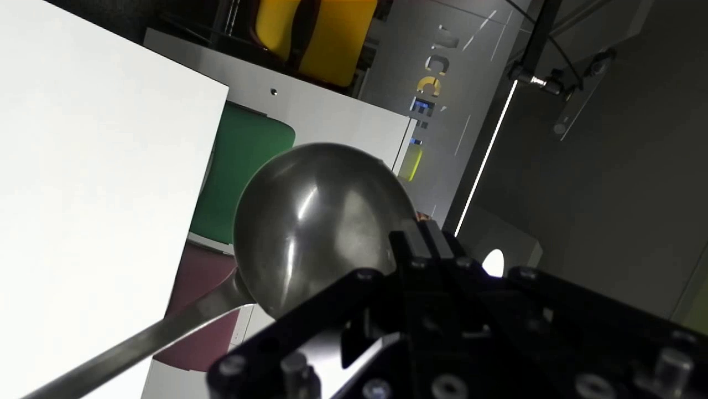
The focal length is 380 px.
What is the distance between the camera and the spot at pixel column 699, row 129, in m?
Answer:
2.12 meters
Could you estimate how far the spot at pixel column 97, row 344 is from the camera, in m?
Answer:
0.61 meters
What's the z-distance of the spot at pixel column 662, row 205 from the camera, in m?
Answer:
2.21 meters
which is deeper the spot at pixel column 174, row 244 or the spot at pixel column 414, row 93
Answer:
the spot at pixel column 414, row 93
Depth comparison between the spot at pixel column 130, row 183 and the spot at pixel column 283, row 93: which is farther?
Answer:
the spot at pixel column 283, row 93
